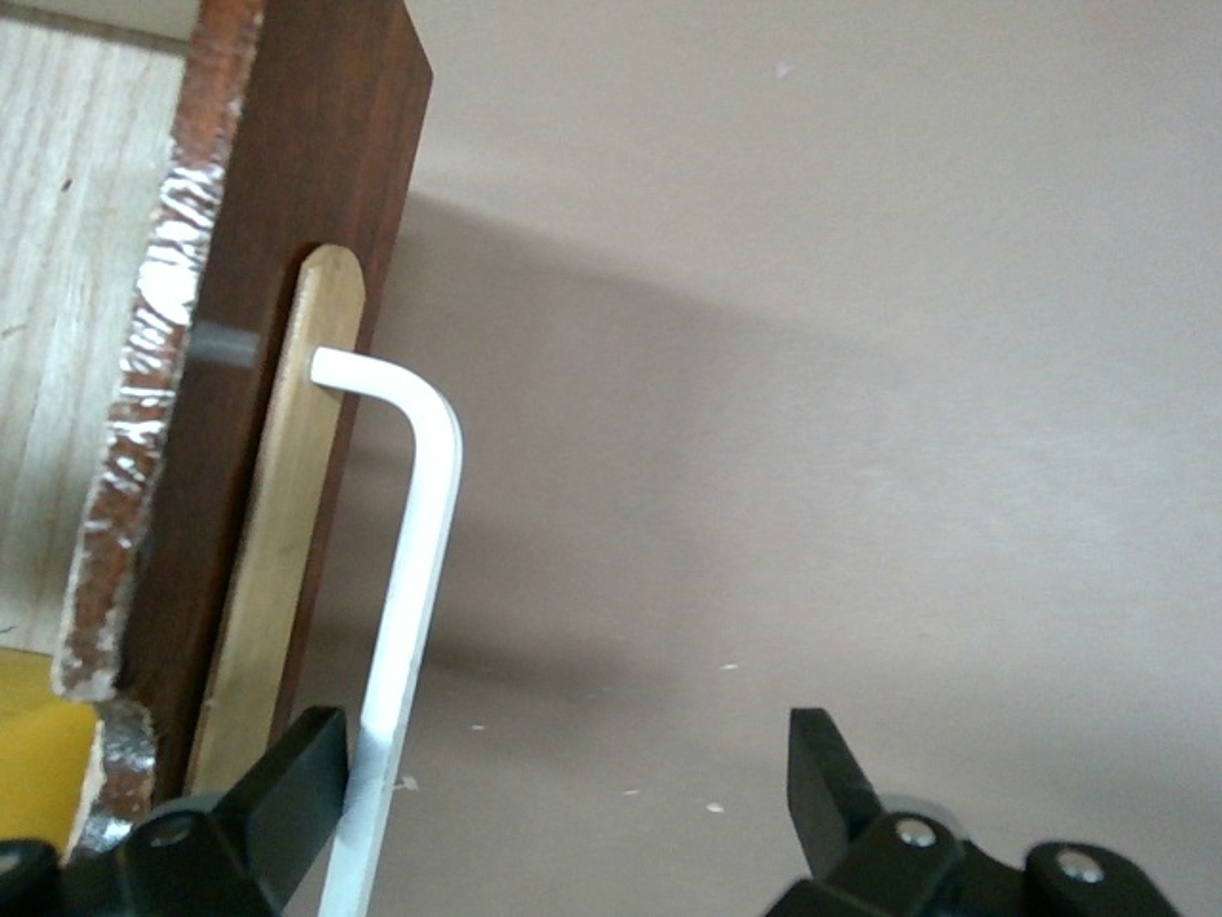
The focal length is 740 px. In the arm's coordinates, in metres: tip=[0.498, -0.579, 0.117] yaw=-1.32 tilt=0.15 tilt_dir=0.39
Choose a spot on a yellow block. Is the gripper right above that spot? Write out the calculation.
Yellow block: at (44, 730)
Spot straight below the gripper: (599, 644)
Offset right in the image ≈ -0.120 m
Offset up in the image ≈ 0.005 m, after correcting for the viewing angle (in raw pixels, the point is below the landing spot)
Image right, in the arm's axes = (cos(yaw), sin(yaw)) = (cos(-1.32), sin(-1.32)) = (0.248, -0.969)
Image up, in the arm's axes = (-sin(yaw), cos(yaw)) = (0.969, 0.248)
Move = offset right × image right + offset up × image up = -0.120 × (0.248, -0.969) + 0.005 × (0.969, 0.248) = (-0.025, 0.118) m
New position = tip + move = (0.498, -0.579) + (-0.025, 0.118) = (0.473, -0.461) m
Distance to move = √((-0.025)² + 0.118²) = 0.121 m
Lined up (within 0.02 m)? 0.121 ≥ 0.02, so no
